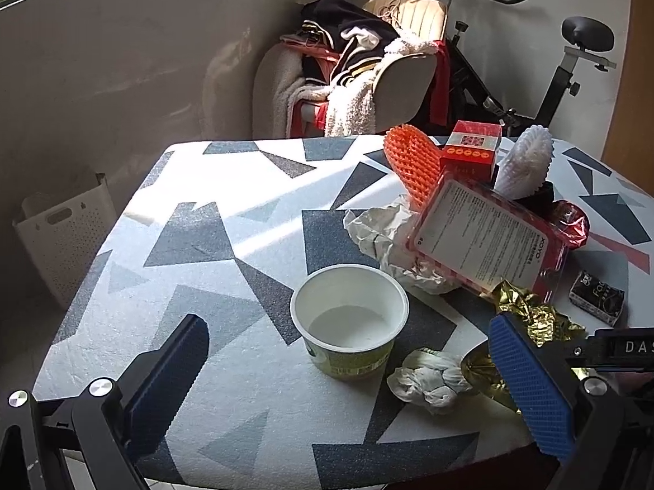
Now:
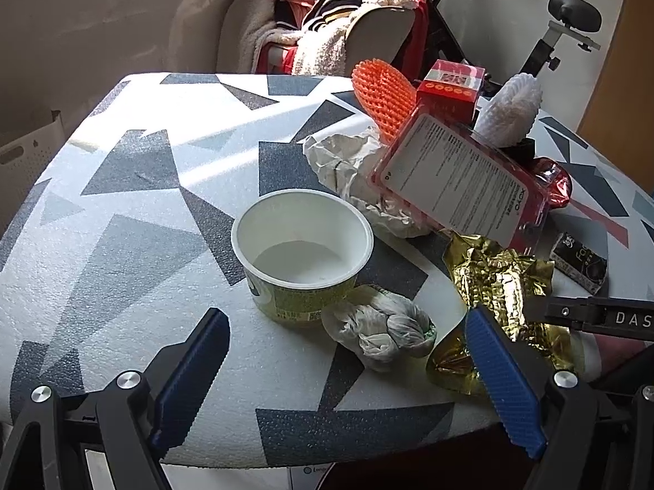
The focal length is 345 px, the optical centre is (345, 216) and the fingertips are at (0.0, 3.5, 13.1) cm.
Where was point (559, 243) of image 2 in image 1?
[576, 283]
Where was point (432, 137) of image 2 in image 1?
[458, 200]
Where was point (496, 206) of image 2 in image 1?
[518, 257]
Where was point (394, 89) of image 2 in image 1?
[422, 155]
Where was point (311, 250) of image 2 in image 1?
[356, 315]
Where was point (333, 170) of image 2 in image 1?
[372, 242]
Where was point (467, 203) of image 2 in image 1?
[491, 257]
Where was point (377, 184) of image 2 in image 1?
[411, 250]
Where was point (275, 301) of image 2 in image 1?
[329, 361]
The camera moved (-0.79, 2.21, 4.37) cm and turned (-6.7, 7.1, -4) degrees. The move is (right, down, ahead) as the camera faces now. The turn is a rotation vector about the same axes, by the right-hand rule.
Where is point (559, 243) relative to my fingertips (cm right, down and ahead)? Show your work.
Same point in image 1: (576, 283)
Lens distortion: too large to triangulate
Depth ≈ 28.8 cm
Right of the camera ≈ 20.7 cm
Down from the camera ≈ 2.7 cm
Offset = (right, down, depth) - fingertips = (20.7, 2.7, 28.8) - (0.0, 3.5, 13.1) = (20.7, -0.8, 15.7) cm
Between the fingers? no
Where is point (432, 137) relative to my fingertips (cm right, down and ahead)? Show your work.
Same point in image 1: (458, 200)
Lens distortion: too large to triangulate
Depth ≈ 29.6 cm
Right of the camera ≈ 7.8 cm
Down from the camera ≈ -7.1 cm
Offset = (right, down, depth) - fingertips = (7.8, -7.1, 29.6) - (0.0, 3.5, 13.1) = (7.8, -10.6, 16.5) cm
Between the fingers? no
